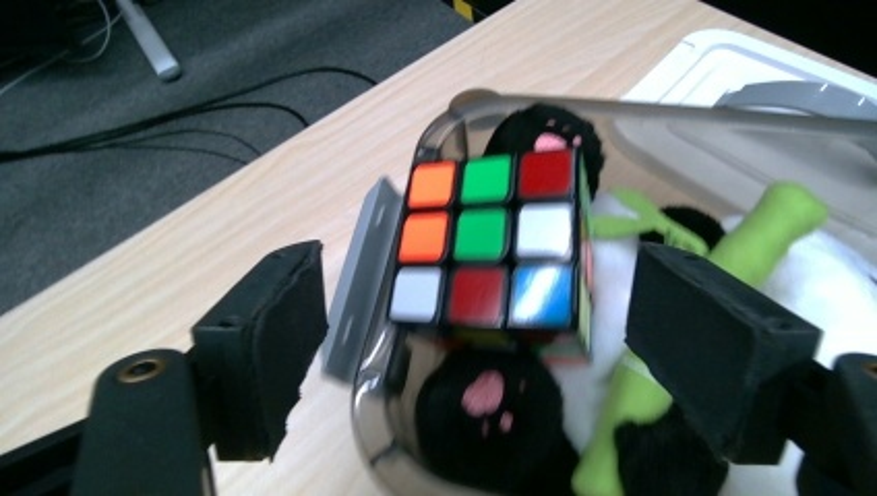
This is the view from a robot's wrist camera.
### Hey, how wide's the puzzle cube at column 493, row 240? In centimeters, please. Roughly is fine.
6 cm.

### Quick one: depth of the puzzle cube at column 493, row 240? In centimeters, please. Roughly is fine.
14 cm.

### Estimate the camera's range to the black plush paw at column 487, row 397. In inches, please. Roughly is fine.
5 in.

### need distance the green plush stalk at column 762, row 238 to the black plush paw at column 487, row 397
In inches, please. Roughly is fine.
4 in.

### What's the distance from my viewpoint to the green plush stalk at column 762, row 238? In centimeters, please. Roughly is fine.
14 cm.

